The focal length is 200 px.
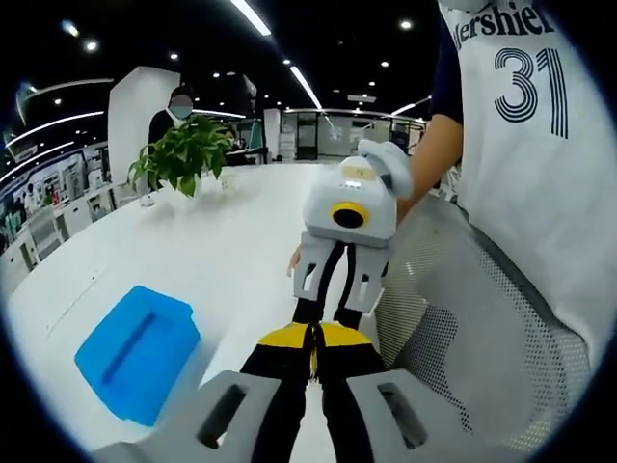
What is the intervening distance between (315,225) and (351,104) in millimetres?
6217

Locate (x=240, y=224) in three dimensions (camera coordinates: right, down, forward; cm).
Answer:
(-19.6, -2.6, 53.4)

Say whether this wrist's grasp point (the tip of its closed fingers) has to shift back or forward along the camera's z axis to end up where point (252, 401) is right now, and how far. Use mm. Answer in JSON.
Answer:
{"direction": "back", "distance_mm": 73}

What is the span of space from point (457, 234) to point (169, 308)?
0.387 metres

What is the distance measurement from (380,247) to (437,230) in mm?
149

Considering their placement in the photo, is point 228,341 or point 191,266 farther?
point 191,266

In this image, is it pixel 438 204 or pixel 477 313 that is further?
pixel 438 204

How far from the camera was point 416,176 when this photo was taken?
23.9 centimetres

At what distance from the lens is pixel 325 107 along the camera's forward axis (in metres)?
5.099

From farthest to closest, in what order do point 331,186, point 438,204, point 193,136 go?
point 193,136 → point 438,204 → point 331,186

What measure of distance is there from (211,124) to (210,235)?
0.435 m

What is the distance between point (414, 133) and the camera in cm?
524.1

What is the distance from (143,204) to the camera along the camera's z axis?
72.7 cm

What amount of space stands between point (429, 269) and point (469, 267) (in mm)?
68

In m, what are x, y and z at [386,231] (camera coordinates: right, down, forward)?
(0.057, -0.001, 0.151)

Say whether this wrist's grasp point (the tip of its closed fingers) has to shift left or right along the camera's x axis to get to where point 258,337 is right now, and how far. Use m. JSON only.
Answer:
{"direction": "left", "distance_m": 0.069}

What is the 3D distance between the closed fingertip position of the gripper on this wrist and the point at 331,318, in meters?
0.150

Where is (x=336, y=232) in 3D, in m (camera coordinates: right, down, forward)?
(0.020, -0.001, 0.168)

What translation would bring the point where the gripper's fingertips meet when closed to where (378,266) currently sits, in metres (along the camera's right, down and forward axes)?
(0.054, -0.030, 0.054)

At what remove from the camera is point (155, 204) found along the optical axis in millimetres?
739

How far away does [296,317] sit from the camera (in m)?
0.159

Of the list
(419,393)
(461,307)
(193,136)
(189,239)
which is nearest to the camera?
(419,393)

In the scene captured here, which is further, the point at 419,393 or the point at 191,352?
the point at 191,352

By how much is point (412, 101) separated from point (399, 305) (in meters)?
6.187

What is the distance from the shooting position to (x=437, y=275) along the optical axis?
0.772ft

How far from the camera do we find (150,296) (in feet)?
0.666

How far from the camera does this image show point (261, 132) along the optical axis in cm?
172.1
